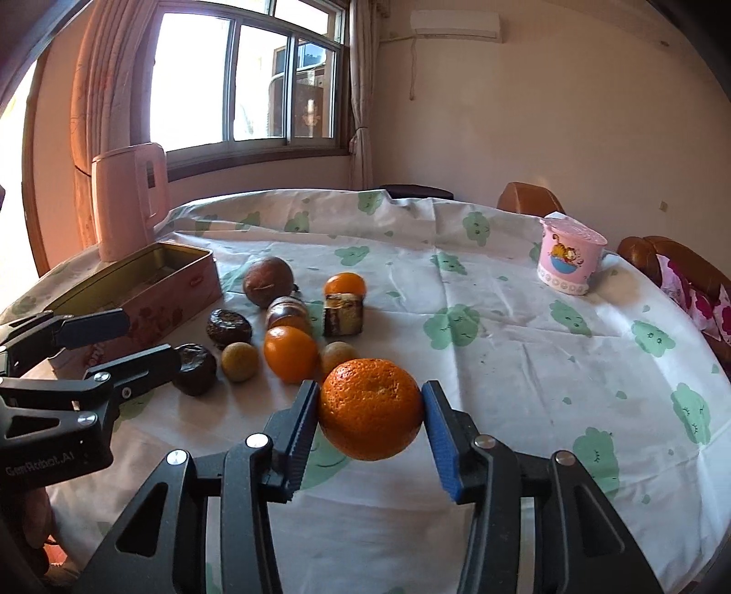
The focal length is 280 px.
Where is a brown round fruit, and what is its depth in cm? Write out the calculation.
Pixel: (267, 282)
Edge pixels: (244, 294), (290, 267)
Apparent size = √((290 − 244)² + (294 − 267)²) = 53 px
True size ≈ 4.6 cm
Depth = focal length × true size / apparent size = 280 × 4.6 / 53 = 24.3 cm
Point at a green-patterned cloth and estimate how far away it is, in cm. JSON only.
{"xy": [525, 366], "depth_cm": 19.4}
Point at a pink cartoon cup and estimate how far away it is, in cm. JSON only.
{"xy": [570, 261], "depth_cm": 28.4}
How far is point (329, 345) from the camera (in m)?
0.18
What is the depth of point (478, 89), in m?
1.65
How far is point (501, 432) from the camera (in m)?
0.14
